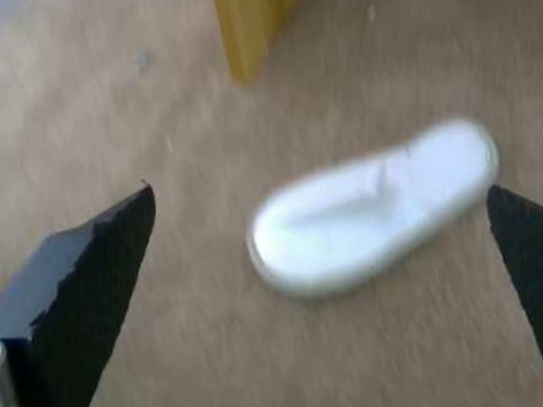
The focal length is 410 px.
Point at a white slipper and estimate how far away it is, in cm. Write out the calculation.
Position in the image: (335, 227)
Edge pixels: (255, 268), (496, 148)
Apparent size = sqrt((496 - 255)^2 + (268 - 148)^2) = 269 px
Actual size ≈ 26.0 cm
Distance = focal length * actual size / apparent size = 410 * 26.0 / 269 = 39.6 cm
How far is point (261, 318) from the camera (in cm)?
37.8
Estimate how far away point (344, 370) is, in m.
0.341
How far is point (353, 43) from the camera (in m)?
0.570
